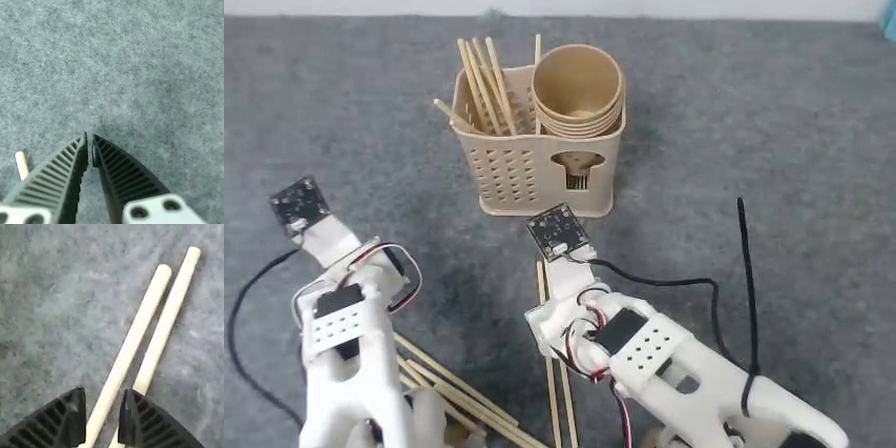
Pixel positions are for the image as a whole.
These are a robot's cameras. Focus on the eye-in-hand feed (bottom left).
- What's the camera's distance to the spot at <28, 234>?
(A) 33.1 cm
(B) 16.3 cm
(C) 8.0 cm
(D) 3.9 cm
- (B) 16.3 cm
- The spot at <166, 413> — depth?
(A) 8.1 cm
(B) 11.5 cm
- (B) 11.5 cm
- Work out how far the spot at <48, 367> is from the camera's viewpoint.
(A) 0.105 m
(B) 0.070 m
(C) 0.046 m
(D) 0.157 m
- (D) 0.157 m
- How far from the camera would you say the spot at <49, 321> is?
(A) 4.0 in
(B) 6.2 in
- (B) 6.2 in
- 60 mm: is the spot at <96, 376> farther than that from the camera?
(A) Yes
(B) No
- (A) Yes
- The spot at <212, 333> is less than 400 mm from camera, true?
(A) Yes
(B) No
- (A) Yes
